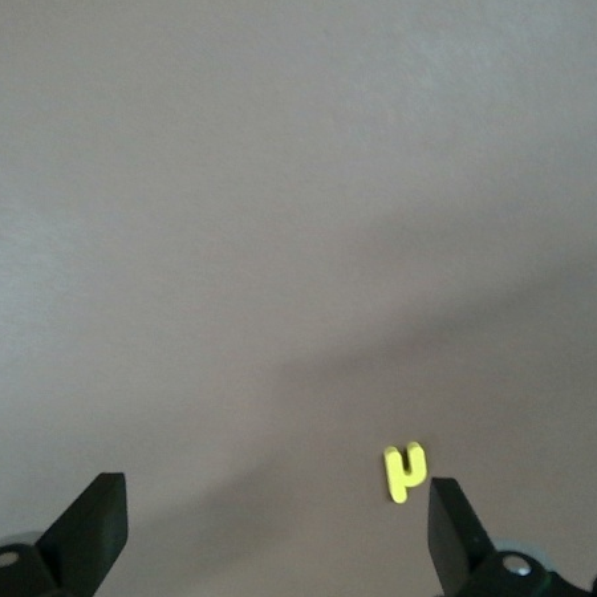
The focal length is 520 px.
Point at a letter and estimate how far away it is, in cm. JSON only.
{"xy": [403, 471], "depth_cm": 31.7}
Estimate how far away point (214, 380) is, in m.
0.302
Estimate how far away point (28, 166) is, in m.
0.277
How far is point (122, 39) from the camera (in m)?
0.274
